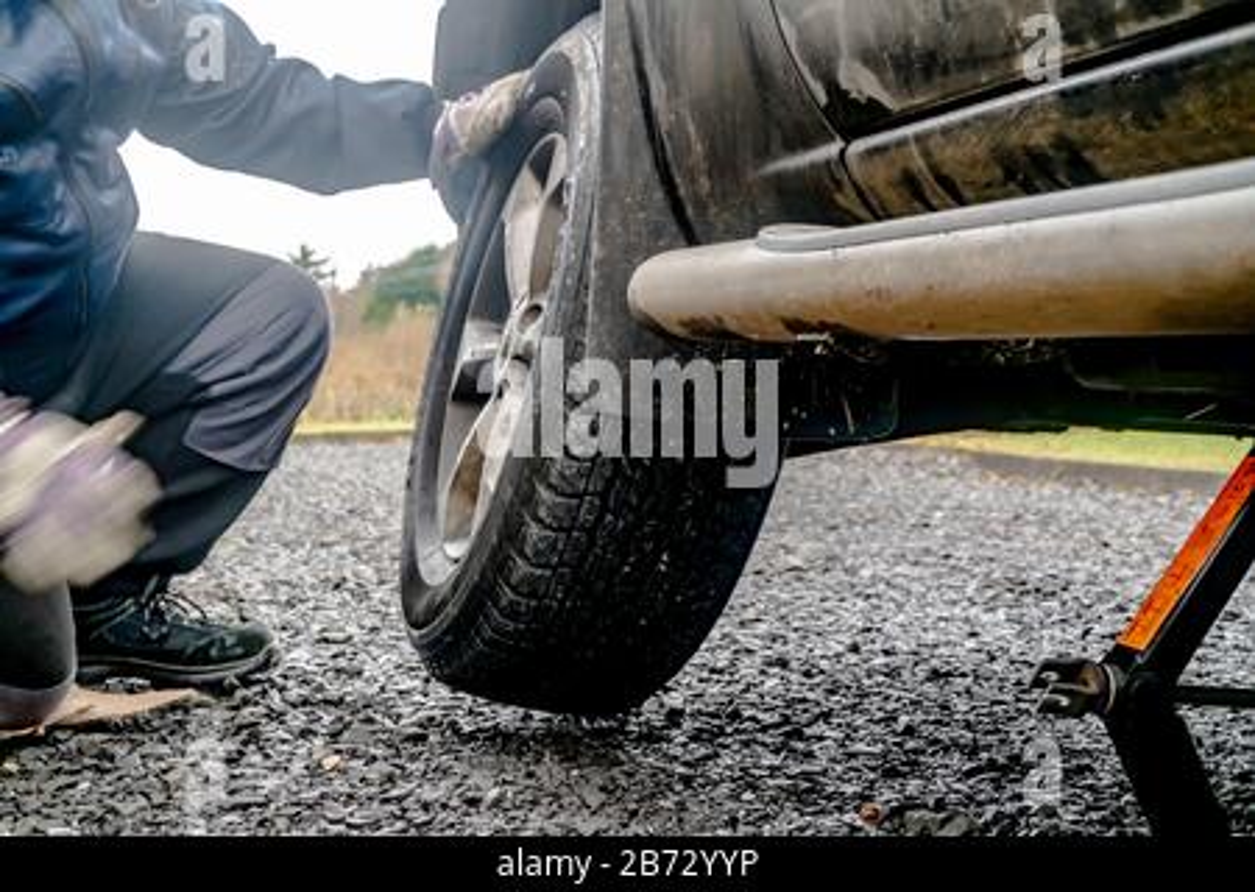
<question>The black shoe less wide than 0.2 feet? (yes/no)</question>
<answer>No.</answer>
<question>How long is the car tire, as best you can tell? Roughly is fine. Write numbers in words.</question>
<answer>Two feet.</answer>
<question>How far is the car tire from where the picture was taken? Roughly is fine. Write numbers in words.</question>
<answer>Seven feet.</answer>
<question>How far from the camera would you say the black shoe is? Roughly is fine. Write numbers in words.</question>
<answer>Nine feet.</answer>
